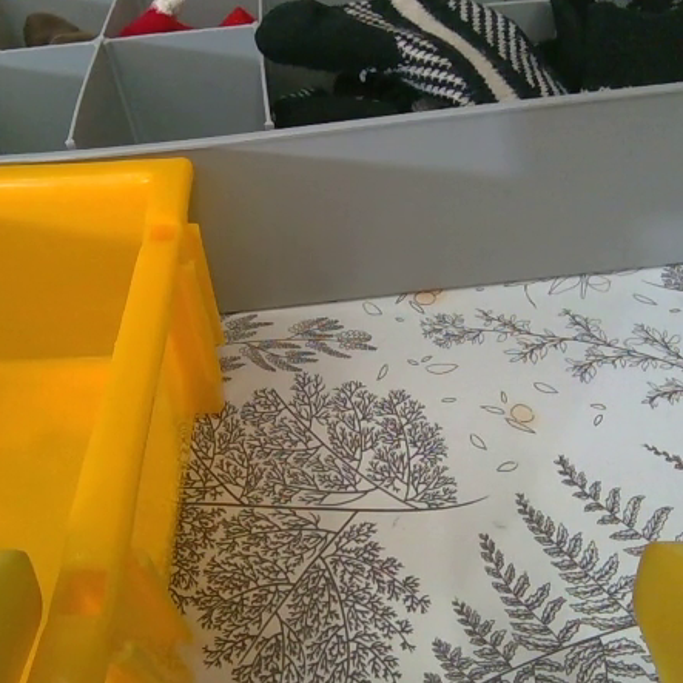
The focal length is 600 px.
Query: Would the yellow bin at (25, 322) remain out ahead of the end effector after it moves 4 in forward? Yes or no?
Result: yes
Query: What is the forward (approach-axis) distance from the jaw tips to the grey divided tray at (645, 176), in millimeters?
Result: around 142 mm
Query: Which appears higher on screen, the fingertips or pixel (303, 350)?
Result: pixel (303, 350)
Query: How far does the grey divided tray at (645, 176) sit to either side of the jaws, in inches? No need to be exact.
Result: right: 4 in
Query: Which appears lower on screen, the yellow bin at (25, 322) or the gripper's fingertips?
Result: the gripper's fingertips
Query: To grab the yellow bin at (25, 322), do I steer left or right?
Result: left
